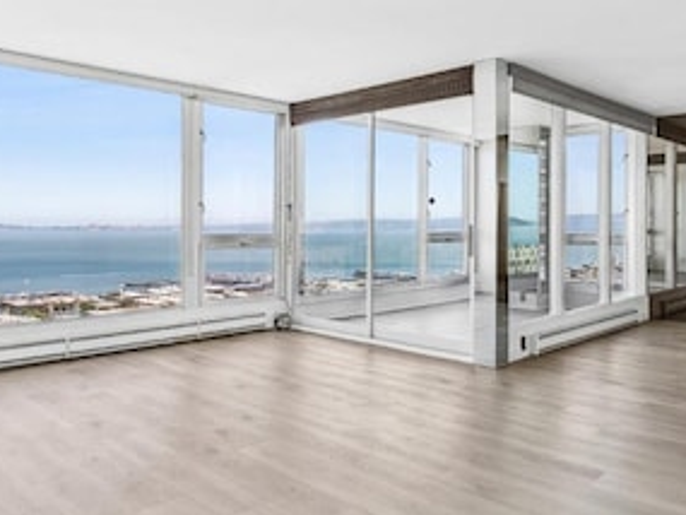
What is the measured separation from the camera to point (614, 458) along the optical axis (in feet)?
10.6

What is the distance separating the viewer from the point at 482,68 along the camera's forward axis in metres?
5.19

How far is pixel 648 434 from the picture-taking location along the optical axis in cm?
359

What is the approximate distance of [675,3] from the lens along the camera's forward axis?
3730 millimetres

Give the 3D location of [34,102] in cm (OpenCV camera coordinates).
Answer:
(-269, -138, 557)

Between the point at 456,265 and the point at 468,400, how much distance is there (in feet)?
13.9

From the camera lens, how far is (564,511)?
8.69 ft

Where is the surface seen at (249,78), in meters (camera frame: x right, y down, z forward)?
(-0.89, -1.74, 5.98)

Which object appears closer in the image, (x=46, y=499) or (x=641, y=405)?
(x=46, y=499)

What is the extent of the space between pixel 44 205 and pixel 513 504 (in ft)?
16.0

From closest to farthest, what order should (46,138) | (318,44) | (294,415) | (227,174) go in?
(294,415)
(318,44)
(46,138)
(227,174)

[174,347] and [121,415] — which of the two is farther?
[174,347]

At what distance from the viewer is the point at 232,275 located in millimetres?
6886

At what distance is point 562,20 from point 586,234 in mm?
3276

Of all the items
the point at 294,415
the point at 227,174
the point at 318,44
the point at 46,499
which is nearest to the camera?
the point at 46,499

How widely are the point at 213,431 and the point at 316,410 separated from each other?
71 cm

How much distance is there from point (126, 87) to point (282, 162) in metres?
1.94

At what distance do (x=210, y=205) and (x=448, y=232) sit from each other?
320 centimetres

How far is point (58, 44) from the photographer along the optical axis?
4.89 metres

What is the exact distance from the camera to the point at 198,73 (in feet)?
19.1

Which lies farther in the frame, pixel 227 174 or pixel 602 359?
pixel 227 174

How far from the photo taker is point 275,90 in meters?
6.47

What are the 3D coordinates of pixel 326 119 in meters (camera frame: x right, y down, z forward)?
(-0.17, -1.54, 6.81)
